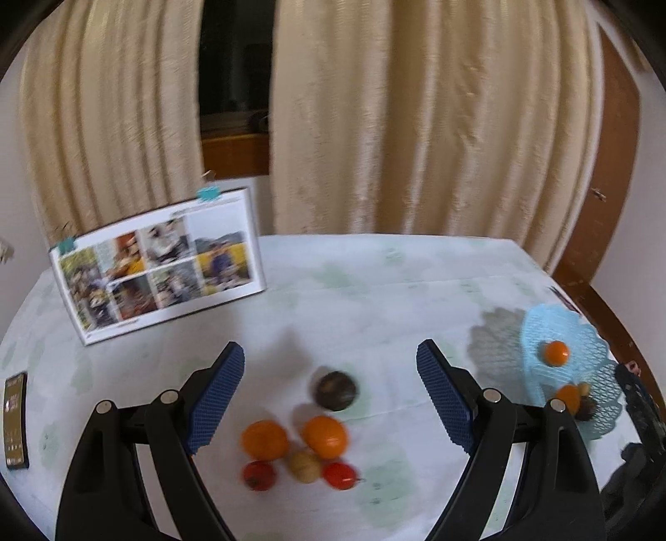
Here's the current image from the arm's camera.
Between the surface at (429, 231) and the surface at (509, 313), the object deeper in the scene is the surface at (429, 231).
The surface at (367, 67) is at a depth of 0.384 meters.
Measured from the camera, the surface at (338, 412) is 0.219 meters away.
From the camera's viewpoint, the farther of the surface at (292, 76) and the surface at (231, 112) is the surface at (231, 112).
Looking through the camera, the surface at (259, 184) is about 0.645 meters away.
